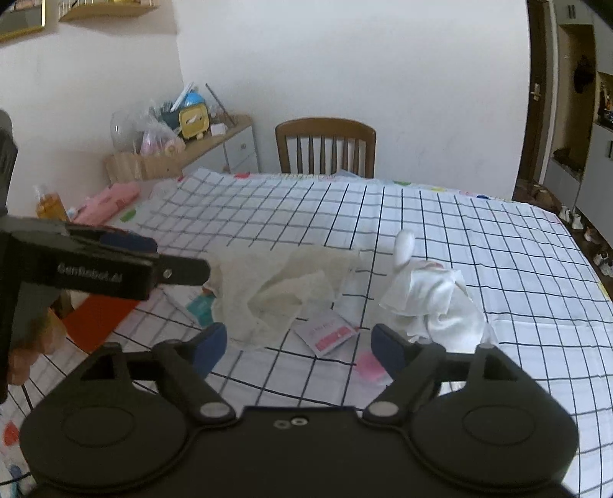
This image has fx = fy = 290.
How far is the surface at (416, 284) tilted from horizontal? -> 41°
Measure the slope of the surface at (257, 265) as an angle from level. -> 17°
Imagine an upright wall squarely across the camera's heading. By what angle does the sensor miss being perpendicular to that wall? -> 54°
